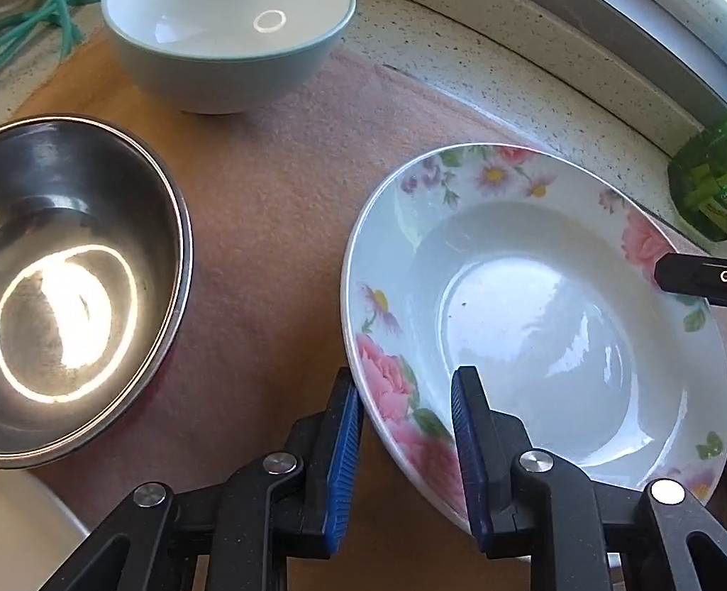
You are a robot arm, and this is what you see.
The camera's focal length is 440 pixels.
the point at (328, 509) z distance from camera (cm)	7.4
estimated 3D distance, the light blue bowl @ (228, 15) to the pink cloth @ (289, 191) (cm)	9.5
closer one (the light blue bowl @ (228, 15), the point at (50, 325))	point at (50, 325)
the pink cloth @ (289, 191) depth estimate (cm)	18.2
